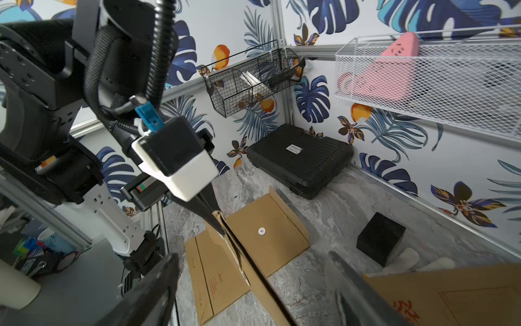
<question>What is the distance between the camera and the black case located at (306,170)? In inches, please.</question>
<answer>25.7</answer>
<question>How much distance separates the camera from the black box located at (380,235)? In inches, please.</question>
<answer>18.2</answer>
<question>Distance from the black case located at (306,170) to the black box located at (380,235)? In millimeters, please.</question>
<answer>274</answer>
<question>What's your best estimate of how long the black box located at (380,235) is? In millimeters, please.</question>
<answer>108</answer>
